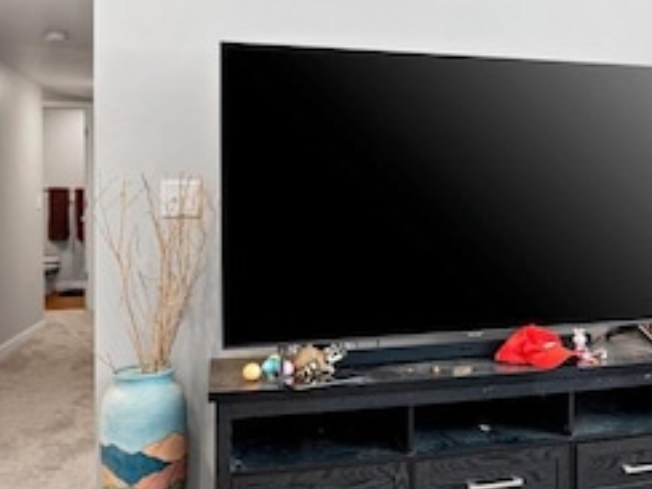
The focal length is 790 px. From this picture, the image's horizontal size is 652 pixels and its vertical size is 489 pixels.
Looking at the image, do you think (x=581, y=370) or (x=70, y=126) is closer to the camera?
(x=581, y=370)

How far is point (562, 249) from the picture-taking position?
2.76 meters

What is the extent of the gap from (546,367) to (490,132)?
83cm

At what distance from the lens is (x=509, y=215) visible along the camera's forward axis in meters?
2.72

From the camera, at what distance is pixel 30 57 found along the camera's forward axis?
613cm

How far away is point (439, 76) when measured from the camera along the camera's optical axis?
2.66 meters

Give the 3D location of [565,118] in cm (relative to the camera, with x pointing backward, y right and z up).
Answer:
(-274, 87, 45)

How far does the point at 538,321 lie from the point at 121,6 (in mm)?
1829

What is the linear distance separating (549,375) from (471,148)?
2.68 feet

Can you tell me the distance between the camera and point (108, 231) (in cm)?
291

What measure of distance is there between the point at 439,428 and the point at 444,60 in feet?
4.16

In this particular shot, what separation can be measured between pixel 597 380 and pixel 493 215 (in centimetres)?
67

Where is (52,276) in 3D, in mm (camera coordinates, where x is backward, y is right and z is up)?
(-9470, -2938, -345)

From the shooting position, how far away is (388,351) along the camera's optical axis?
2754mm

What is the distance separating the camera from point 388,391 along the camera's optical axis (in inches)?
96.6

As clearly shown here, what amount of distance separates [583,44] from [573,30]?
7 cm

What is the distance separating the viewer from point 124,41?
114 inches

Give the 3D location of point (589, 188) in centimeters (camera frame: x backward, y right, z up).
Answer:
(-277, 97, 21)

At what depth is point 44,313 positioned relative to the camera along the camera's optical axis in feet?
26.2

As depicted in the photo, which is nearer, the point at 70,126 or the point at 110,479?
the point at 110,479
